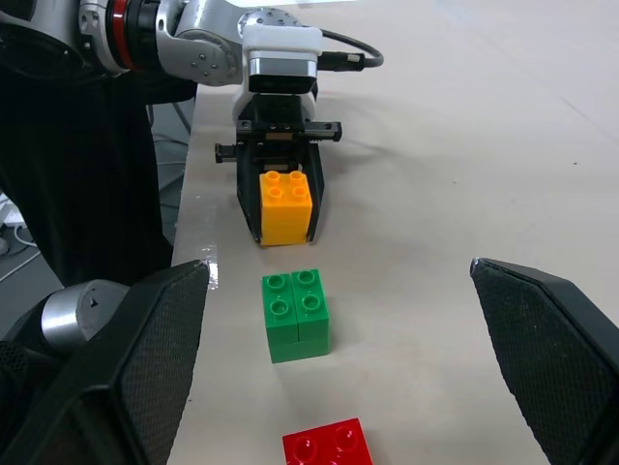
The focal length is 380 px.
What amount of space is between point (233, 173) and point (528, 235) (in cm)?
22.7

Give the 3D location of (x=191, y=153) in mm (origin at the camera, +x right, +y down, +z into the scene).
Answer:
(-99, -70, 338)

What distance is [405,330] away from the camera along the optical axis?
0.215 m

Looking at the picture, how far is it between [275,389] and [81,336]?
0.831ft

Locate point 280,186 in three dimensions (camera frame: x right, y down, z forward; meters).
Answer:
(-0.014, -0.029, 0.243)

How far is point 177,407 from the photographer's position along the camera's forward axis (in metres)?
0.078

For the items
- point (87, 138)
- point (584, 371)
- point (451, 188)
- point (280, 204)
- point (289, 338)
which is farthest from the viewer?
point (87, 138)

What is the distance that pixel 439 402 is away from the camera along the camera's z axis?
18.5cm

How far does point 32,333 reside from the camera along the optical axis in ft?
1.161

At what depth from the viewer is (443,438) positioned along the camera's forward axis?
0.172m

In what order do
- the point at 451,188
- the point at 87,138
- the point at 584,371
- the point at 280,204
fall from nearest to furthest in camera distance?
the point at 584,371 < the point at 280,204 < the point at 451,188 < the point at 87,138

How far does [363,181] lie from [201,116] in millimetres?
184

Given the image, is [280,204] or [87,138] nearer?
[280,204]

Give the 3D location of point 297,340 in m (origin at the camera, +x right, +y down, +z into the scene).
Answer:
(-0.003, 0.053, 0.188)

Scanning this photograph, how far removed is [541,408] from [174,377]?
0.073 meters

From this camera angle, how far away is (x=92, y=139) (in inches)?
24.72

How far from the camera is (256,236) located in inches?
9.83

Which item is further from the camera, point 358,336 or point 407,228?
point 407,228

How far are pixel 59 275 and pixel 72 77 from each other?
24.75 inches

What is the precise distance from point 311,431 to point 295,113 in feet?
0.688

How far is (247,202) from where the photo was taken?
25.1cm

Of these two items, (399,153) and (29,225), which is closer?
(399,153)

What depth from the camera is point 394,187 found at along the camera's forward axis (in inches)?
11.89
